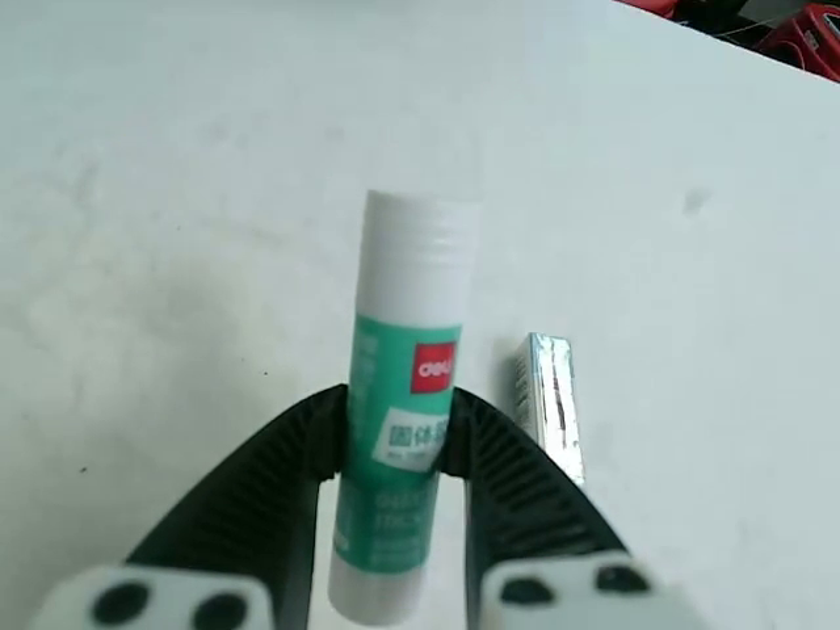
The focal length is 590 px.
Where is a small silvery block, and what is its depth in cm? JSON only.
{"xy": [551, 402], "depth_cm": 19.9}
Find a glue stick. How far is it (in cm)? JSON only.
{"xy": [404, 433], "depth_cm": 11.8}
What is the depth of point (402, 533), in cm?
12.3
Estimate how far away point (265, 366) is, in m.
0.194
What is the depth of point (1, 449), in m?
0.160
